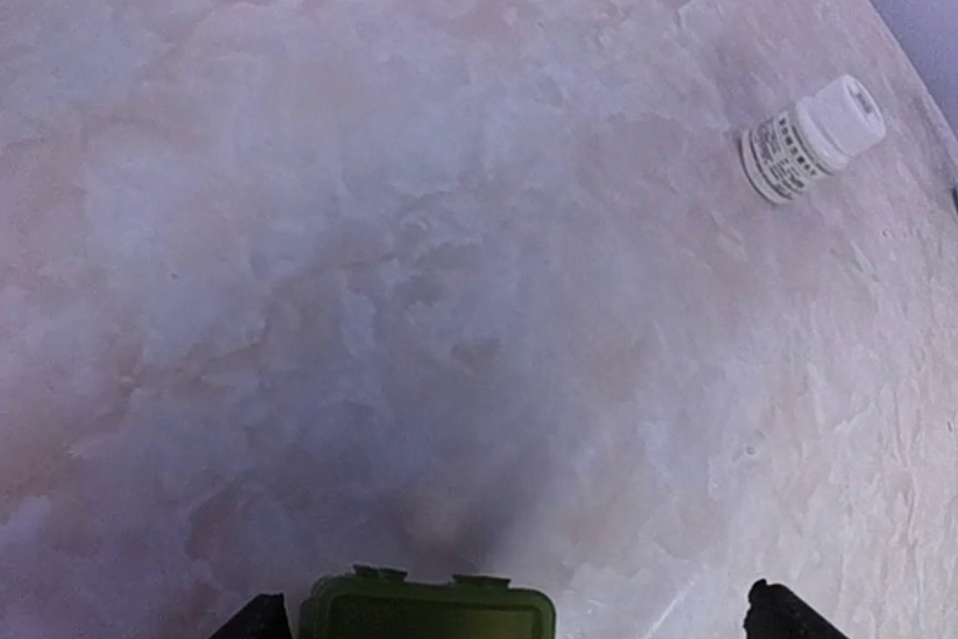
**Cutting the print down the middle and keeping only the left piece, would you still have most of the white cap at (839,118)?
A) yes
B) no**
B)

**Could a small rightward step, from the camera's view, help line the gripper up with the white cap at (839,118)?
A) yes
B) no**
A)

